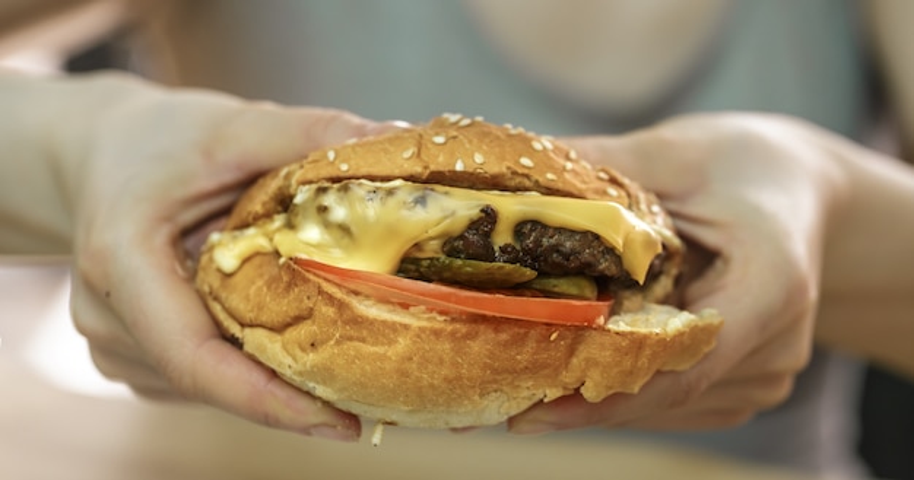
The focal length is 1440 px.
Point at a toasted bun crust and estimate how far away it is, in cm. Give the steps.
Pixel: (425, 340)
Opposite edges: (197, 279), (719, 318)
Span in the image = √((719 - 197)² + (318 - 279)²) = 523 px
Actual span ≈ 11.3 cm
Distance from the camera = focal length · actual span / span in the image = 1440 · 11.3 / 523 = 31.1 cm
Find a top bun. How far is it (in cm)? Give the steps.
Pixel: (456, 167)
Opposite edges: (267, 175), (657, 202)
Span in the image = √((657 - 267)² + (202 - 175)²) = 391 px
Actual span ≈ 8.7 cm
Distance from the camera = focal length · actual span / span in the image = 1440 · 8.7 / 391 = 32.0 cm
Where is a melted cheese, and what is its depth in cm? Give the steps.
Pixel: (421, 225)
Opposite edges: (210, 238), (657, 229)
Span in the image = √((657 - 210)² + (238 - 229)²) = 447 px
Actual span ≈ 9.7 cm
Distance from the camera = focal length · actual span / span in the image = 1440 · 9.7 / 447 = 31.2 cm
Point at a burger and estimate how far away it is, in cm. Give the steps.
Pixel: (450, 276)
Opposite edges: (200, 263), (717, 315)
Span in the image = √((717 - 200)² + (315 - 263)²) = 520 px
Actual span ≈ 11.3 cm
Distance from the camera = focal length · actual span / span in the image = 1440 · 11.3 / 520 = 31.3 cm
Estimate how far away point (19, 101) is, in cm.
40.0
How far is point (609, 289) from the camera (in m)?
0.332
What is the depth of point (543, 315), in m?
0.303
